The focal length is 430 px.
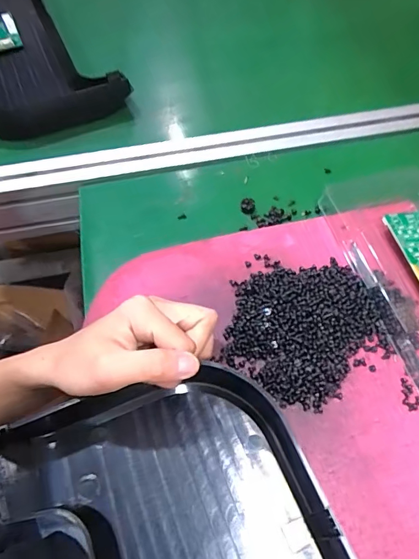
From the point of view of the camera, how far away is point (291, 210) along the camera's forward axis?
17.11 inches

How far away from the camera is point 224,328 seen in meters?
0.36

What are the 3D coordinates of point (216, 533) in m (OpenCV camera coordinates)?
(0.004, 0.163, 0.285)

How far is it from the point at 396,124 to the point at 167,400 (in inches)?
16.22

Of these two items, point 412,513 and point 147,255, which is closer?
point 412,513

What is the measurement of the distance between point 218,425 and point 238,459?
0.086ft

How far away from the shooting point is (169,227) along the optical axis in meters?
0.43

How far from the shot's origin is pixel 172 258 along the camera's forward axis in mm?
395

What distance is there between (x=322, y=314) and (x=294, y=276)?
0.04 m

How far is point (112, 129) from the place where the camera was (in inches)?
20.02

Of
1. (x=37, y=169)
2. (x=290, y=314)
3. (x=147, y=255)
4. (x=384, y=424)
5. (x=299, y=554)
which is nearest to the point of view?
(x=299, y=554)

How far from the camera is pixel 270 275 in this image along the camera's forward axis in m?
0.38

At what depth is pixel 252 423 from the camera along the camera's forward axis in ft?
1.05

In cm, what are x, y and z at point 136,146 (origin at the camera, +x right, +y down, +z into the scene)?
(-8.4, -15.2, 48.8)

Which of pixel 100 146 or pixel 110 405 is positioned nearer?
pixel 110 405

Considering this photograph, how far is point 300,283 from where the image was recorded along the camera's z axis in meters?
0.37

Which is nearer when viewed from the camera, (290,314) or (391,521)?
(391,521)

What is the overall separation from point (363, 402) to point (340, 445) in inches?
1.46

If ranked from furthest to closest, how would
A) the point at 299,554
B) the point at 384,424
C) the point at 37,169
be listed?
the point at 37,169 → the point at 384,424 → the point at 299,554

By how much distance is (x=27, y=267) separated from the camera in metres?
1.14

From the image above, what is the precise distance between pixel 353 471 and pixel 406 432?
0.162 feet

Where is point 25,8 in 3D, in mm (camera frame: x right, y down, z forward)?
(-290, -427, 660)

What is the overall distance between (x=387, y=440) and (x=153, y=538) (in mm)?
174
